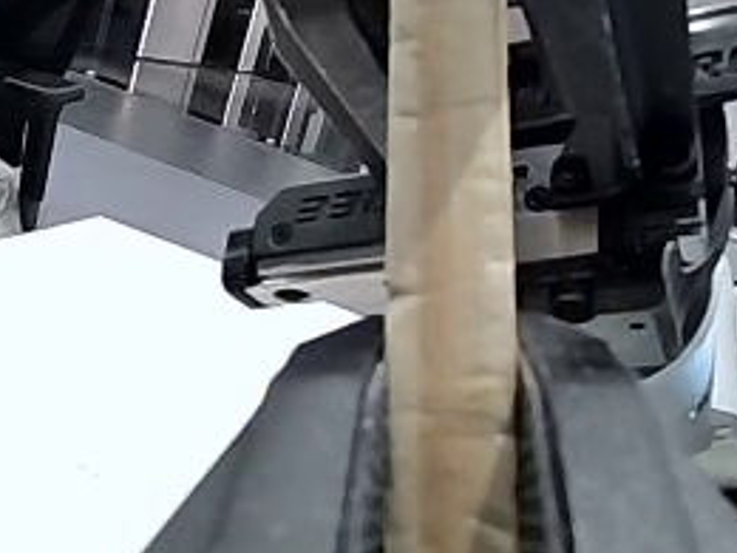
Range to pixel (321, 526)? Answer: ~0.062 metres.
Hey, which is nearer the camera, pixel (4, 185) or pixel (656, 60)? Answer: Pixel (656, 60).
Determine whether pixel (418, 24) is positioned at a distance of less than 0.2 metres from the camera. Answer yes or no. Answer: Yes.
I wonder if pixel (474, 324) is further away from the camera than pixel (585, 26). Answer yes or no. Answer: No.
